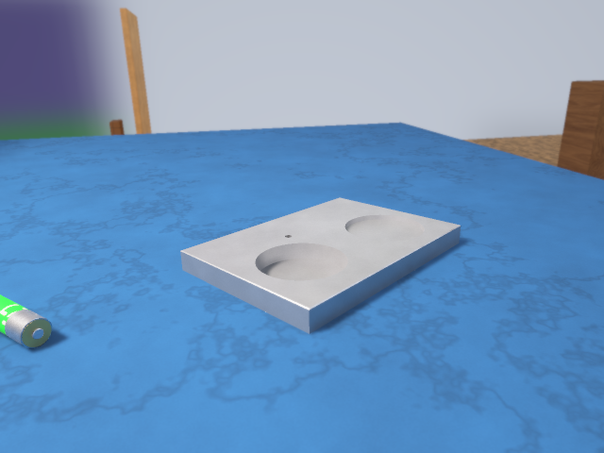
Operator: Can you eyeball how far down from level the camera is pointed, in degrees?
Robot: Around 20°.
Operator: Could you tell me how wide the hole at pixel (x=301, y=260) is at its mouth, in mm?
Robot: Around 53 mm.
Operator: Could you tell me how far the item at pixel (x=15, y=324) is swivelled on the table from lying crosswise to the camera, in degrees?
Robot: Around 34°.
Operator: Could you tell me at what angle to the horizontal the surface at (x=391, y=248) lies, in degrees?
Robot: Around 0°.
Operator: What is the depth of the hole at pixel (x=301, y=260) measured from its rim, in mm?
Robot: Around 11 mm.
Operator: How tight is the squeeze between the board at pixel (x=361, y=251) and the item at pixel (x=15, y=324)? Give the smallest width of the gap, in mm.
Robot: Around 83 mm.
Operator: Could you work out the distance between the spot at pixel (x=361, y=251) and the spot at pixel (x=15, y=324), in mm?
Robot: Around 180 mm.
